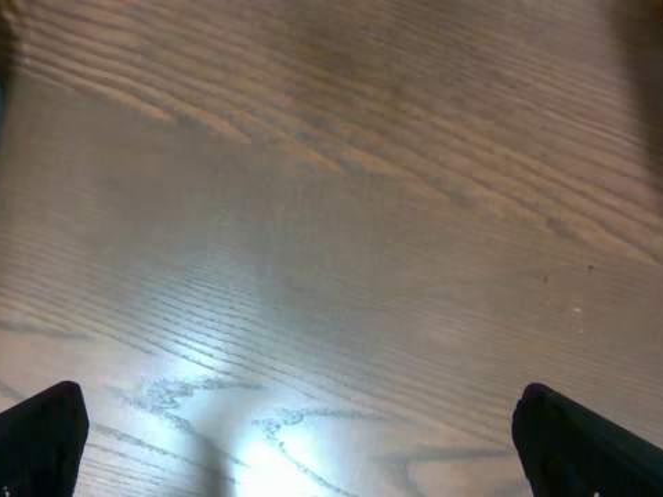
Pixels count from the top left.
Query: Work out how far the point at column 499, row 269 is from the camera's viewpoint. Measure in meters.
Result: ~0.372 m
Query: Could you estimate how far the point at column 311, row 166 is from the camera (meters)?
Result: ~0.351 m
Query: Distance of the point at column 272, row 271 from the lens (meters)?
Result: ~0.354 m
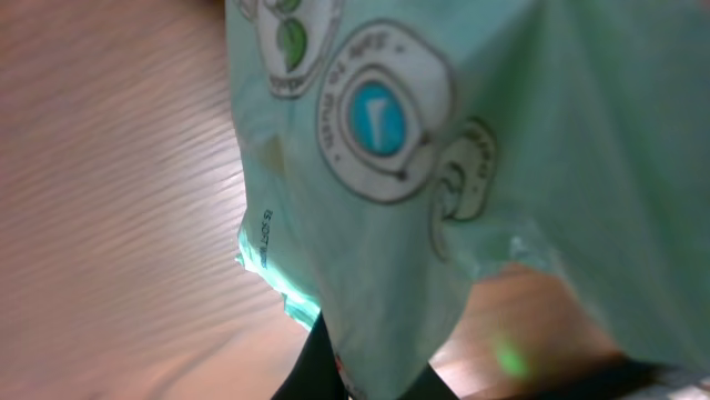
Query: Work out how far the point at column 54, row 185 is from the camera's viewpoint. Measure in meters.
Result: ~0.147 m
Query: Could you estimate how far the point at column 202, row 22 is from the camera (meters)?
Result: ~0.130 m
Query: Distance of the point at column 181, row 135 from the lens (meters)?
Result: ~0.148 m
